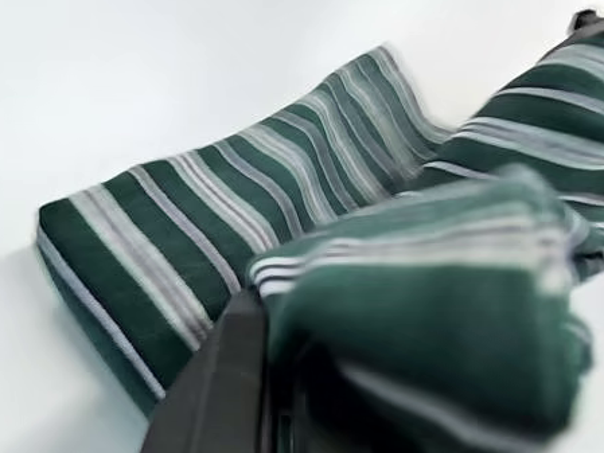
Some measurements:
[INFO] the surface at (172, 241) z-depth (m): 0.114
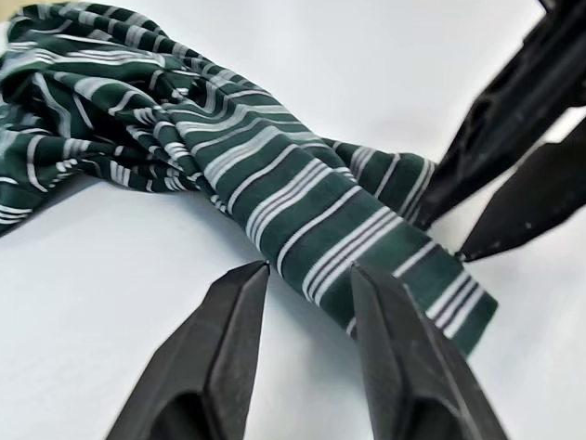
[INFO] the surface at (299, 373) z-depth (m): 0.109
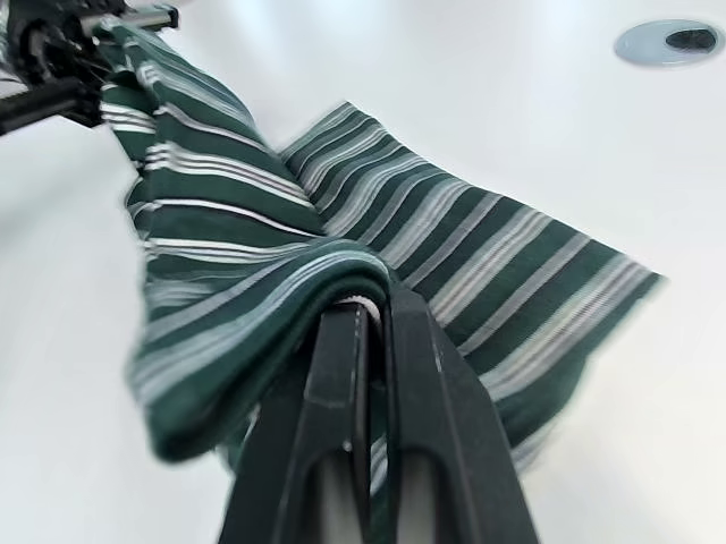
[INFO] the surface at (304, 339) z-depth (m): 0.071
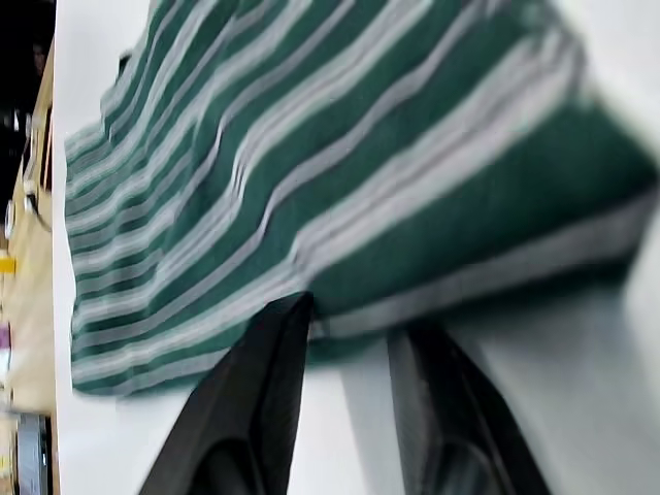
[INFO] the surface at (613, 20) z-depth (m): 0.069
